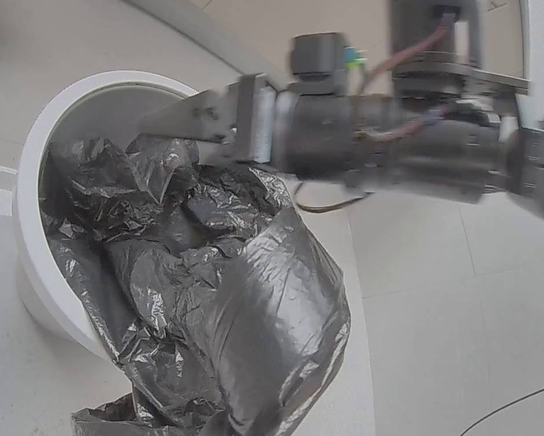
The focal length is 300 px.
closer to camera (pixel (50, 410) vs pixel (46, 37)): pixel (50, 410)
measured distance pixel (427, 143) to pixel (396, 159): 1.9 cm
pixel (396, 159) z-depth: 16.1 cm
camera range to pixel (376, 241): 107.5 cm
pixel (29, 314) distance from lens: 26.8 cm
